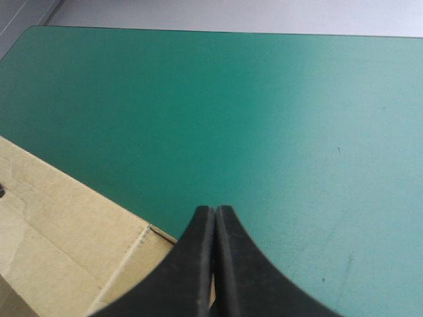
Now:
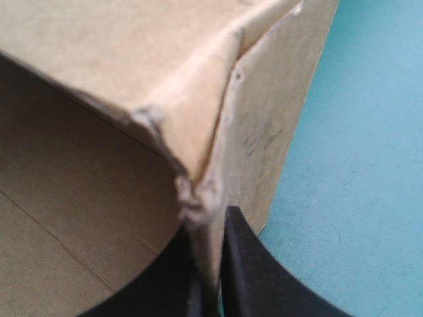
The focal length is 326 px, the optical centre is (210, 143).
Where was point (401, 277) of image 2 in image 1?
[305, 249]
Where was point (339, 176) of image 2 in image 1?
[265, 202]
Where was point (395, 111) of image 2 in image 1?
[289, 151]
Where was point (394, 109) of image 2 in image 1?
[288, 151]
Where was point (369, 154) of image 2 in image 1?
[278, 184]
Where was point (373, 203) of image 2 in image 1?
[285, 212]
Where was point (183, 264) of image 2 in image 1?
on the gripper
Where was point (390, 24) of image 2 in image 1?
[278, 93]
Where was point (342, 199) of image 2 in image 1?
[268, 215]
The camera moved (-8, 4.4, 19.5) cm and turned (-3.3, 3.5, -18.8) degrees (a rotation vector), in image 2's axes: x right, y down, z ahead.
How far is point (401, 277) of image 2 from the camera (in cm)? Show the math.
Match in image 1: (305, 249)
Lens distortion: small
With the camera's turn undone = (305, 249) rotated by (3.3, -3.5, 18.8) degrees = (248, 249)
Disparity in x = 248 - 401 = -153 px
Pixels from centre = 248 - 210 = 38 px
Depth = (focal length * move right - pixels from centre * move ahead) / disparity = (326 * (-8) - 38 * 19.5) / (-153) = (-2608 - 741) / (-153) = -3349 / (-153) = 21.9 cm
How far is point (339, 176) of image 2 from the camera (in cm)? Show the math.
Match in image 1: (265, 202)
Lens distortion: small
With the camera's turn undone = (265, 202) rotated by (3.3, -3.5, 18.8) degrees = (226, 194)
Disparity in x = 226 - 339 = -113 px
Pixels from centre = 226 - 210 = 16 px
Depth = (focal length * move right - pixels from centre * move ahead) / disparity = (326 * (-8) - 16 * 19.5) / (-113) = (-2608 - 312) / (-113) = -2920 / (-113) = 25.8 cm
